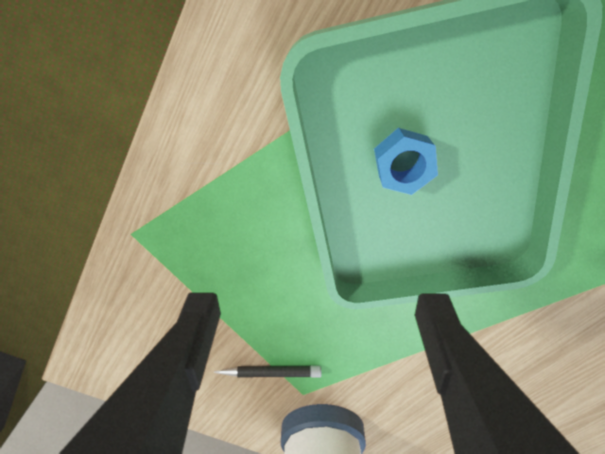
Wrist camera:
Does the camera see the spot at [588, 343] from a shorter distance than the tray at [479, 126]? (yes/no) no
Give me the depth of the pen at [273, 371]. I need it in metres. The z-distance from the camera to the pen at [273, 371] is 0.334 m.
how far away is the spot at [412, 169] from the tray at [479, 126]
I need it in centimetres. Straight-line distance, the tray at [479, 126] to the spot at [412, 169]: 4.4 cm.
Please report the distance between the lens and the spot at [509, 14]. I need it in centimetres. Along the camera's viewing axis, the spot at [509, 14] is 18.4 cm out.
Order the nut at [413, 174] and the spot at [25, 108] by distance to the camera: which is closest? Comparing the nut at [413, 174] with the spot at [25, 108], the nearer to the camera is the nut at [413, 174].
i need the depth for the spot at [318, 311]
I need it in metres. The camera is separated from the spot at [318, 311] by 0.303 m.
